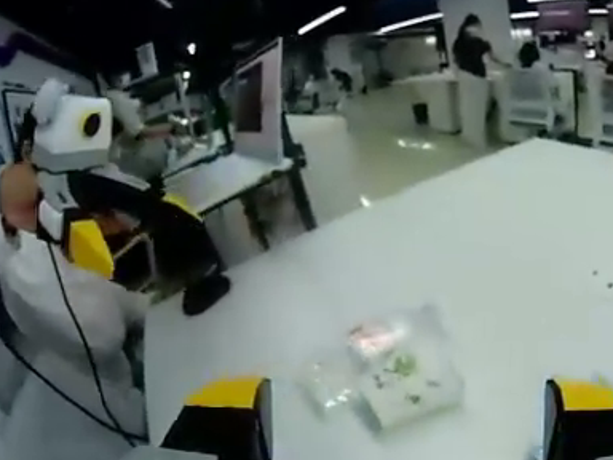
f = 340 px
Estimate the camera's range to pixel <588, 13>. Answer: 179 cm.
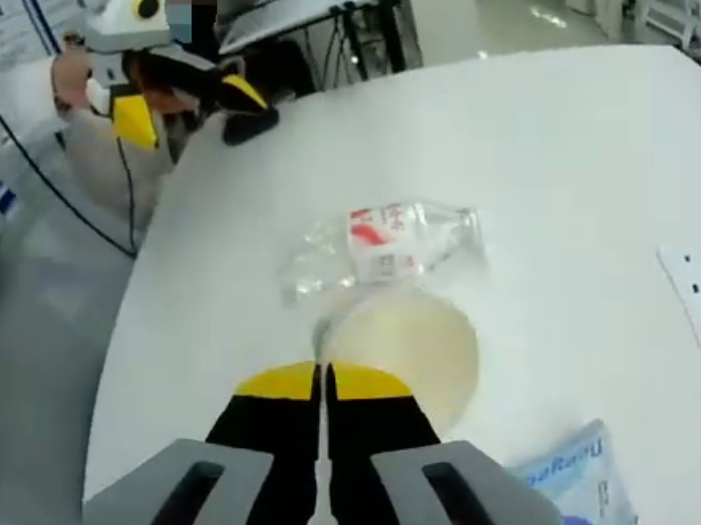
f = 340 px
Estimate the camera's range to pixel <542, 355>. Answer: 22 cm.
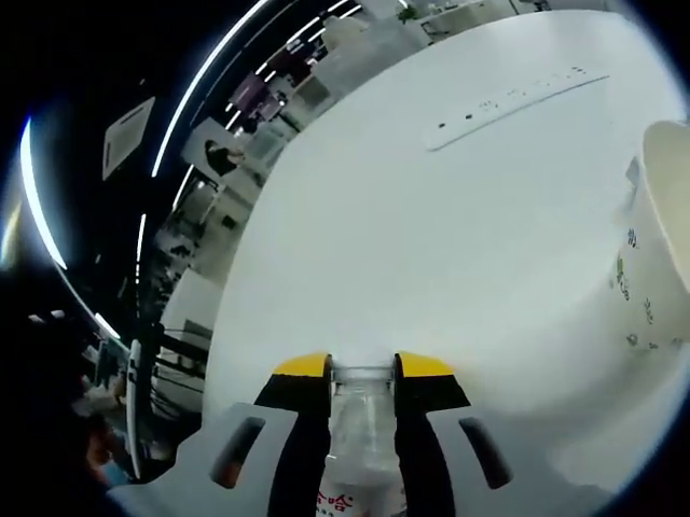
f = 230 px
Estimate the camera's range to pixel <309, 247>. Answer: 26 cm.
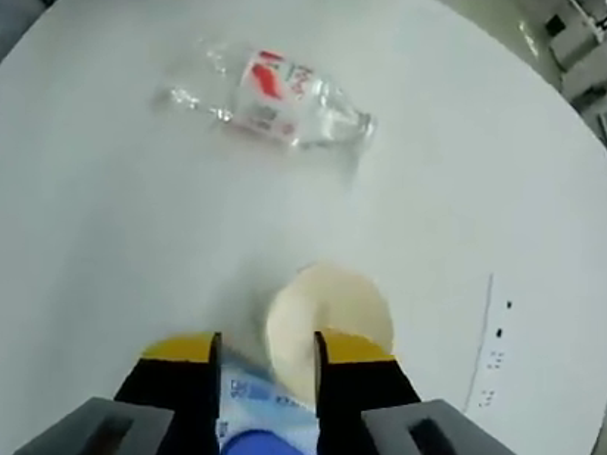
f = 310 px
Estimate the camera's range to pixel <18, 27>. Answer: 19 cm.
